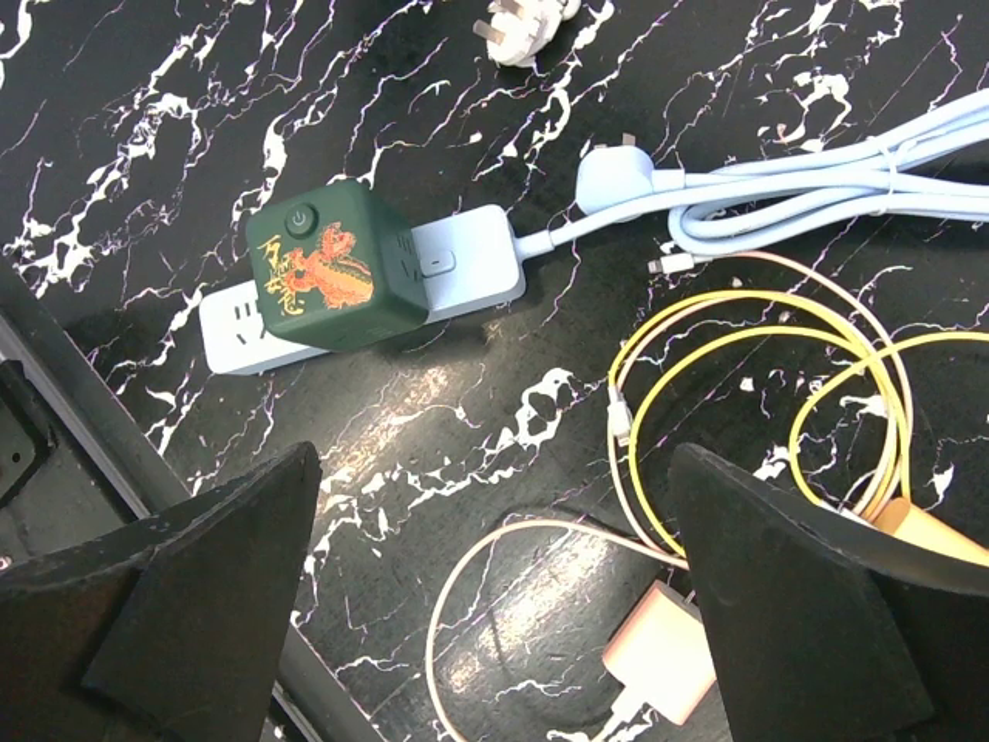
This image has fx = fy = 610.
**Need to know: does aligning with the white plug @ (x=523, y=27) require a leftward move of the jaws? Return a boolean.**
False

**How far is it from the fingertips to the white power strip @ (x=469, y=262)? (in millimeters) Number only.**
159

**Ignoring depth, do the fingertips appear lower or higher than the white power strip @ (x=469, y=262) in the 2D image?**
Lower

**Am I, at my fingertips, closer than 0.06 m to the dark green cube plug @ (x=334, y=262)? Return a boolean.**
False

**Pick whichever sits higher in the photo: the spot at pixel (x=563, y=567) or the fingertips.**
The fingertips

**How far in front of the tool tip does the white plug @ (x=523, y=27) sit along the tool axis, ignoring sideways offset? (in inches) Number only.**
9.5

